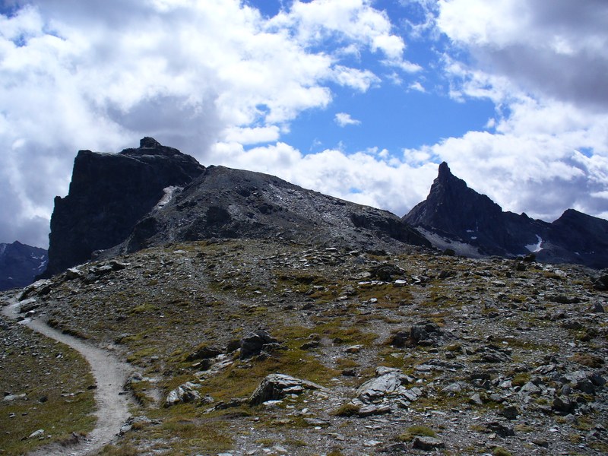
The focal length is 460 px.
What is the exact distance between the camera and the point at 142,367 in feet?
138

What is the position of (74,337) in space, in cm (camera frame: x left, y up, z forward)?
(2849, -1352, 5747)

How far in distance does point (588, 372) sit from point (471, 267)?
4898 cm

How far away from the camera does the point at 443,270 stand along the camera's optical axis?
226 feet

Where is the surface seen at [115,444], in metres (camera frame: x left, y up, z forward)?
(9.25, -10.63, 22.72)

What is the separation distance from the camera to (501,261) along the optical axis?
77938 millimetres

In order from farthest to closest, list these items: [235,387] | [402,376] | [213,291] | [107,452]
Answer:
1. [213,291]
2. [235,387]
3. [402,376]
4. [107,452]

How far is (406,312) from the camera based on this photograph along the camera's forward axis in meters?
48.4

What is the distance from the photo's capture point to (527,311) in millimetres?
41594

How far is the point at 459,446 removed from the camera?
18297 mm

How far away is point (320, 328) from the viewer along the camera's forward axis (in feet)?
150

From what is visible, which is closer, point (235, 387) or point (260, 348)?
point (235, 387)

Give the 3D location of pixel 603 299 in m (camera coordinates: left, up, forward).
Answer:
(-28.48, -6.84, 44.16)

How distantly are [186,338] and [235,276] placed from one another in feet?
90.1

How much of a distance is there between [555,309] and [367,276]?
3180 cm

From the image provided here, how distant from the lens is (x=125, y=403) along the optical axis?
32625 mm

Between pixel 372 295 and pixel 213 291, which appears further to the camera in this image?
pixel 213 291

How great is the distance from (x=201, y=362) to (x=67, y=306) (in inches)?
1676

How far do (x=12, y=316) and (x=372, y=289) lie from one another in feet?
182

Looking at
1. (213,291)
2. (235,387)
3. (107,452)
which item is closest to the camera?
(107,452)

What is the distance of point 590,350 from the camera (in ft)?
96.1

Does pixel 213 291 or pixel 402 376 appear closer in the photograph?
pixel 402 376

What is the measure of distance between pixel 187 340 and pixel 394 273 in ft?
106
